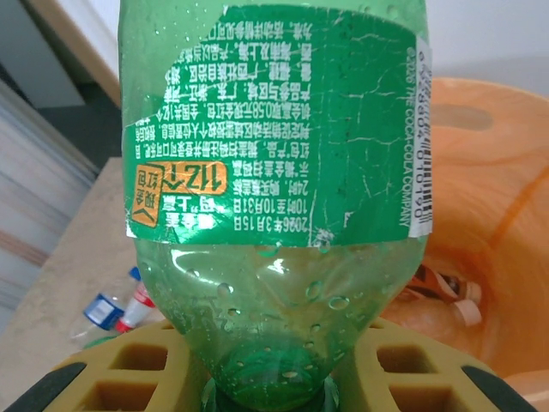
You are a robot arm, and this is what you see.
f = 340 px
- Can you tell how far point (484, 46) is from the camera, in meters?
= 0.456
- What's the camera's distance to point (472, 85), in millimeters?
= 286
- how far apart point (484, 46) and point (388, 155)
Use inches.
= 20.4
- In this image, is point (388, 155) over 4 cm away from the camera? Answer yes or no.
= Yes.
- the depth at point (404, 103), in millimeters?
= 61
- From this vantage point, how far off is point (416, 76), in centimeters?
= 6.2
